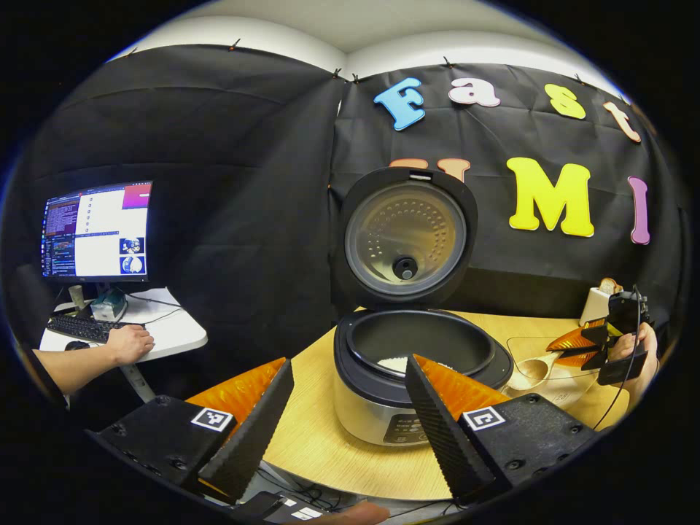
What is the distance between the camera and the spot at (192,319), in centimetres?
Estimated at 47.7 cm.

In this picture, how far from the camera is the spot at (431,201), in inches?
It's roughly 12.2 in from the lens.

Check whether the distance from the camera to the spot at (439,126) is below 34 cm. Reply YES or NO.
NO.

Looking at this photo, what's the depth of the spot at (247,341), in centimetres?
82.8 cm.

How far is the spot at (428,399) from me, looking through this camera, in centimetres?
The spot at (428,399) sits about 9.0 cm away.

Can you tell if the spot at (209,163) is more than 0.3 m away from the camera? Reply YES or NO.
YES.

